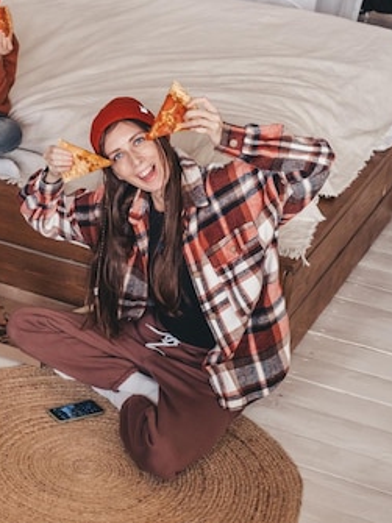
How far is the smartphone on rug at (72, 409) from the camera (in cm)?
274.6
